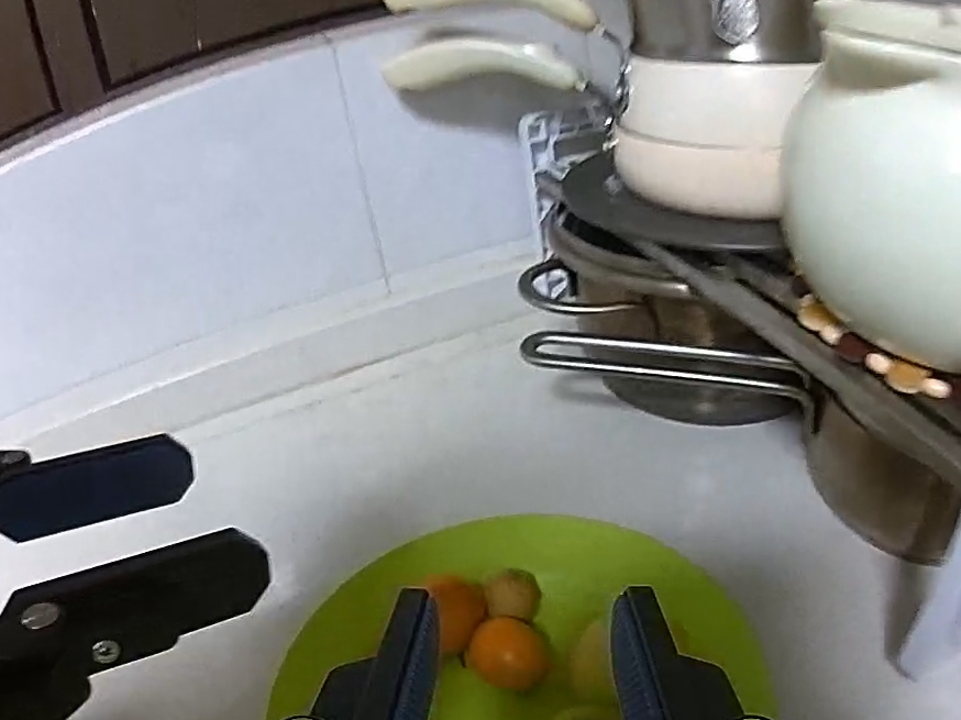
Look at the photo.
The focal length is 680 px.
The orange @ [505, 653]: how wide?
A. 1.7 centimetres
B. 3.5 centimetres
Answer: B.
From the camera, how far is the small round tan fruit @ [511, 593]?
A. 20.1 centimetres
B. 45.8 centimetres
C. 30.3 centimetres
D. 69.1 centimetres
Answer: C.
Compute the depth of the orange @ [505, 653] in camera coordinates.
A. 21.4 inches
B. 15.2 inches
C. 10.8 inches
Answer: C.
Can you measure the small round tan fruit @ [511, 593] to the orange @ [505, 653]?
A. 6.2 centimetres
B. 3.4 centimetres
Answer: B.
